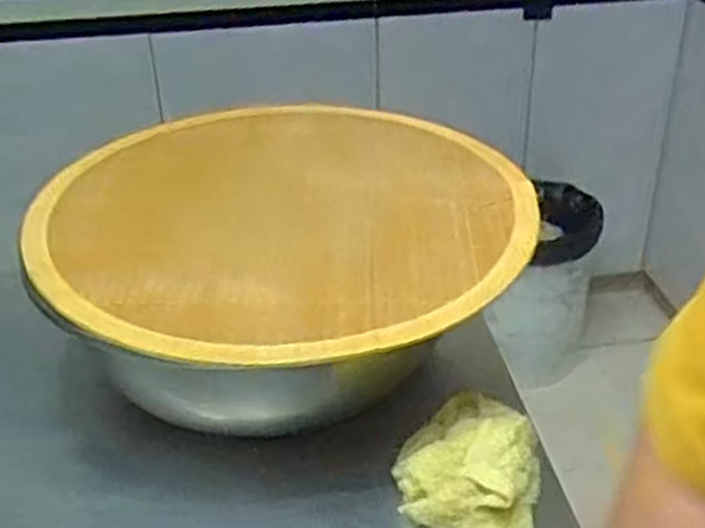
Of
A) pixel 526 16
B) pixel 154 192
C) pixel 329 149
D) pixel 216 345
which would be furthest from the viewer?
pixel 526 16

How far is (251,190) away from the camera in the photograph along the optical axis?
687 millimetres

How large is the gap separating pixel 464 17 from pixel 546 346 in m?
0.720

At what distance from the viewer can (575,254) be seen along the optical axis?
1.812 metres

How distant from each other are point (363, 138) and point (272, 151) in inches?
3.15

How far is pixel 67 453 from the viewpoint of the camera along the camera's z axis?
627mm

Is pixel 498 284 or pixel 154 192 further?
pixel 154 192

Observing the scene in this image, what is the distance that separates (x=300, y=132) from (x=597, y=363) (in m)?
1.454

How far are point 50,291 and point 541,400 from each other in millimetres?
1604

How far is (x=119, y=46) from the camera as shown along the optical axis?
1632 mm

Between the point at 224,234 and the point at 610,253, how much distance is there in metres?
1.465

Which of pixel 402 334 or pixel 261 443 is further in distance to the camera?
pixel 261 443

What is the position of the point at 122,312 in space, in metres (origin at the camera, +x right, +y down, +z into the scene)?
(-0.143, 0.030, 0.554)

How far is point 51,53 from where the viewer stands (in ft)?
5.333

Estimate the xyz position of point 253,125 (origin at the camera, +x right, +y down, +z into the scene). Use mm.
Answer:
(-86, -121, 777)

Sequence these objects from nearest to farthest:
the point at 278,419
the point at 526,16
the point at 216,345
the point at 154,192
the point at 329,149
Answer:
the point at 216,345 < the point at 278,419 < the point at 154,192 < the point at 329,149 < the point at 526,16

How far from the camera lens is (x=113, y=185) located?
2.241 ft

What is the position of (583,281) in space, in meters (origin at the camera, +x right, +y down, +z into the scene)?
(0.492, 0.038, 1.864)

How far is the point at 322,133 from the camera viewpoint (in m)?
0.761

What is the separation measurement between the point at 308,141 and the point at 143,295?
0.246m

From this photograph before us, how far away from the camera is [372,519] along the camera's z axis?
0.564m

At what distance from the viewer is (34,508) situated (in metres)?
0.589

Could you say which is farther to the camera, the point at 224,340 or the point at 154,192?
the point at 154,192
